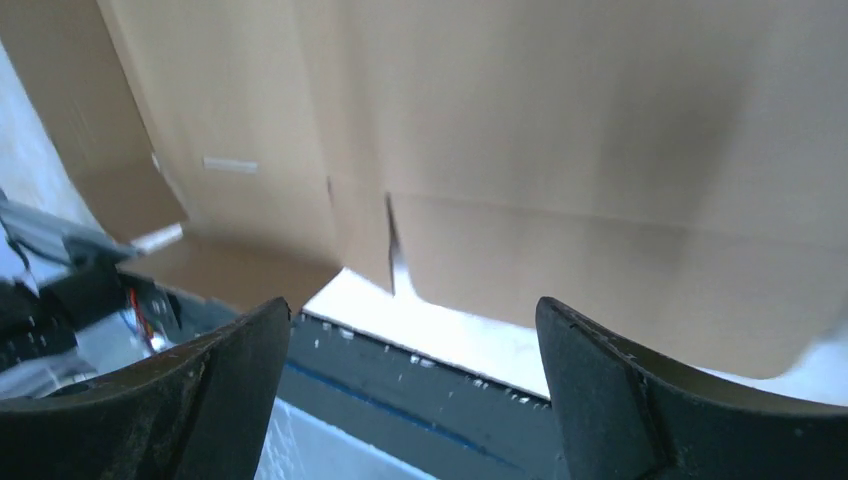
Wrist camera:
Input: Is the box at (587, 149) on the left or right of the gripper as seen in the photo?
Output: I'd say right.
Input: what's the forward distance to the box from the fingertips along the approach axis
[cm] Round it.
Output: 6 centimetres ahead.
